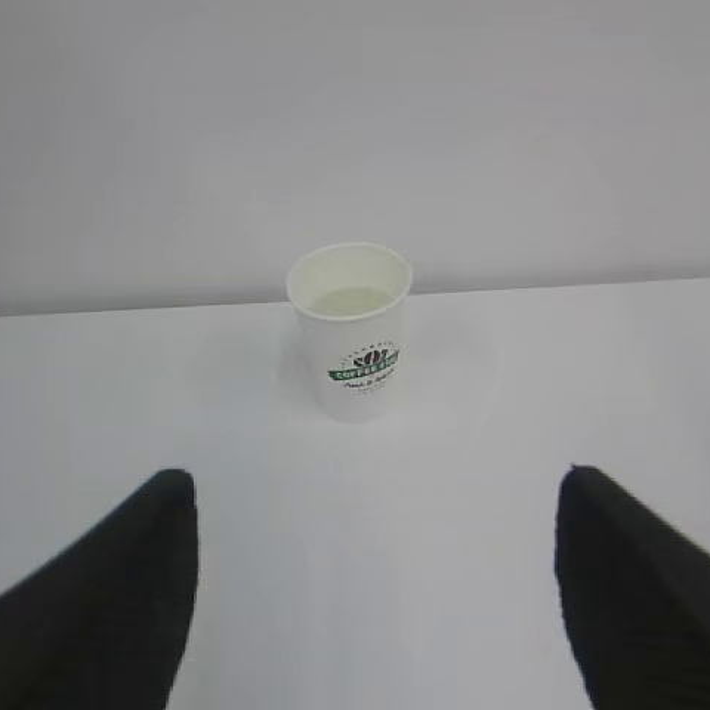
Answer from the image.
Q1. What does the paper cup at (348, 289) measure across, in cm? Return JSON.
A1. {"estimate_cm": 7}

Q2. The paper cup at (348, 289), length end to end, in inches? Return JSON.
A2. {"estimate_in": 5}

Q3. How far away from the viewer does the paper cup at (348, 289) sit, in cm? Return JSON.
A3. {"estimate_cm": 54}

